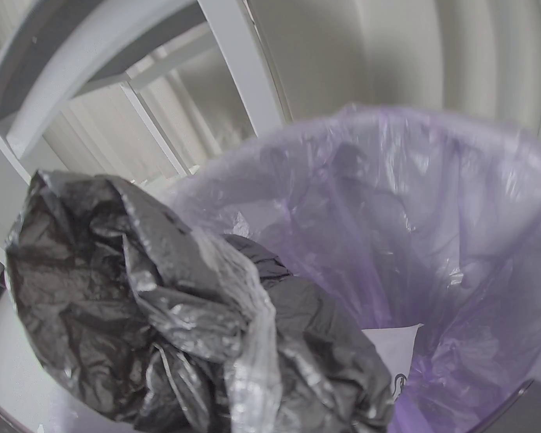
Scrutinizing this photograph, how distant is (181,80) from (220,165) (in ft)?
1.761

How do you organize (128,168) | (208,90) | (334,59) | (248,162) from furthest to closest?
1. (128,168)
2. (208,90)
3. (334,59)
4. (248,162)

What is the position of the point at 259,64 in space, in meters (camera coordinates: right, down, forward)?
(-0.006, -0.105, 0.122)

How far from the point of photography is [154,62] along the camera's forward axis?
0.372 metres

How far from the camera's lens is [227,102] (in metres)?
0.532

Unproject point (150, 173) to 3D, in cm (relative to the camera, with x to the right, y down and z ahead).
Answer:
(-54.4, -20.4, 82.2)

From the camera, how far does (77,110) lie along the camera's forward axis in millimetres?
570

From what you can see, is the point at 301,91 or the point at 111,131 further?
the point at 111,131

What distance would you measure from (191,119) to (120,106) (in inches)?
10.57

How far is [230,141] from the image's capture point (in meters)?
0.603

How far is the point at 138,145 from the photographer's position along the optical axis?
28.77 inches

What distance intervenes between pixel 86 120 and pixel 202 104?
1.953ft

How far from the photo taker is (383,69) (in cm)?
24.9

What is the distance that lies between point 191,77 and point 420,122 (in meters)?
0.575

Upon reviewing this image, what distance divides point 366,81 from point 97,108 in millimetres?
915

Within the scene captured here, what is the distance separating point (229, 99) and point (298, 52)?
33.0cm

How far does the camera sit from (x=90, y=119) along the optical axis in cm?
60.9

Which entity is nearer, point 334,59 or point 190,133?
point 334,59

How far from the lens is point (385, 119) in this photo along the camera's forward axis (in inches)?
3.73

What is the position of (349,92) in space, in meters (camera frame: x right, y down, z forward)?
(0.134, -0.205, 0.301)

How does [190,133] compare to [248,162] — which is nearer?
[248,162]

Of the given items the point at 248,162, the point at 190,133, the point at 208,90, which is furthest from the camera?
the point at 190,133

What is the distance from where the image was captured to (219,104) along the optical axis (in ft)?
1.724
